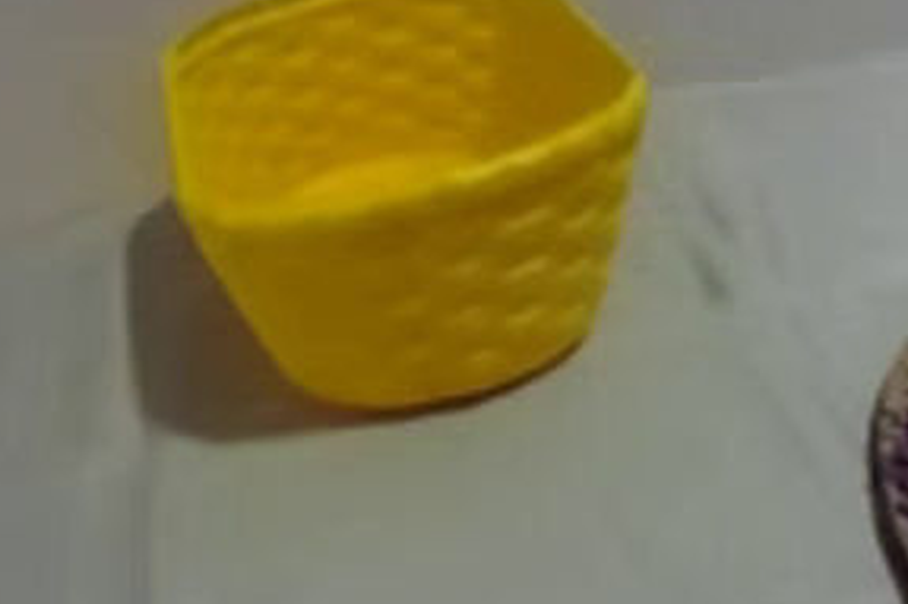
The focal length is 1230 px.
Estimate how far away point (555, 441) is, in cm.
49.5
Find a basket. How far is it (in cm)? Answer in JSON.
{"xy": [406, 105], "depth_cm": 63.9}
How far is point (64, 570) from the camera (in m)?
0.47
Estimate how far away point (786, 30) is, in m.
0.69
